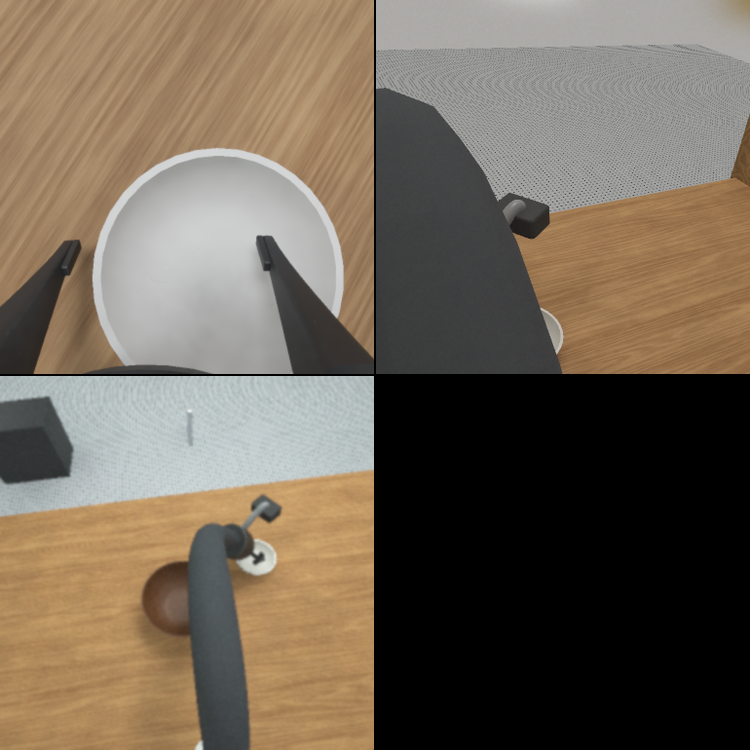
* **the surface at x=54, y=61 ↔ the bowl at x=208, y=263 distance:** 4.8 inches
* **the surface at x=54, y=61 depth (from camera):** 6.2 inches
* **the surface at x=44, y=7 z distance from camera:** 6.3 inches
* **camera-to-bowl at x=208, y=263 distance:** 5.8 inches
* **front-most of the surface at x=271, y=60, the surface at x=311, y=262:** the surface at x=311, y=262
